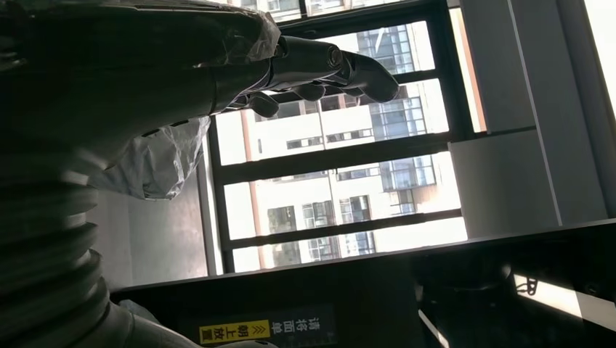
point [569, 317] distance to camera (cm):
33.8
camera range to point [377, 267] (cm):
37.2
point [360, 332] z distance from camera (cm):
36.4
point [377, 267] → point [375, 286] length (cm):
2.3
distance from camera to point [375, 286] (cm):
36.9
